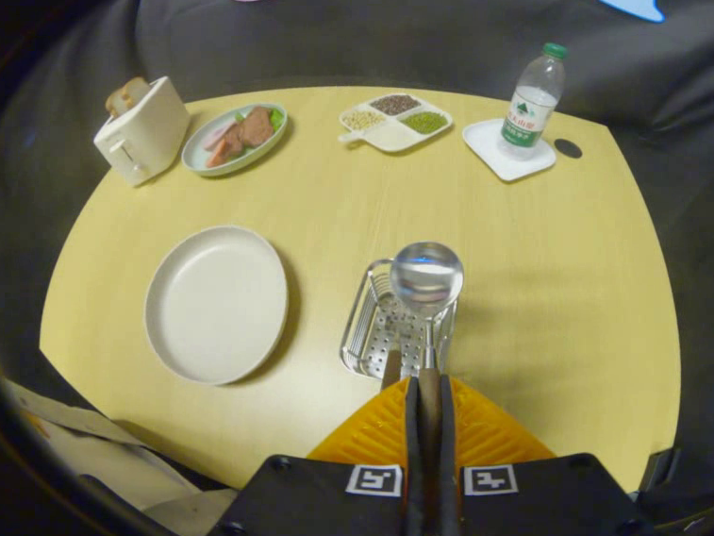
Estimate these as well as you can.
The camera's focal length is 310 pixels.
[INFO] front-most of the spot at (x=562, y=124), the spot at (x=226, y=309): The spot at (x=226, y=309).
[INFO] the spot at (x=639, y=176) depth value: 463 mm.
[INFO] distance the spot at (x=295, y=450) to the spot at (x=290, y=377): 97 mm.
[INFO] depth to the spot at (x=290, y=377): 315 mm.
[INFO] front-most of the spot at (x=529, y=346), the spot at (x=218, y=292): The spot at (x=529, y=346).
